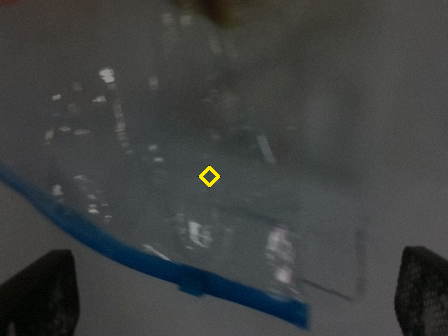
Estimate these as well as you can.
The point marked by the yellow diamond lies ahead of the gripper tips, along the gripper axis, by 0.128 meters.
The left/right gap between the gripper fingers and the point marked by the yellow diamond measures 0.008 meters to the left.
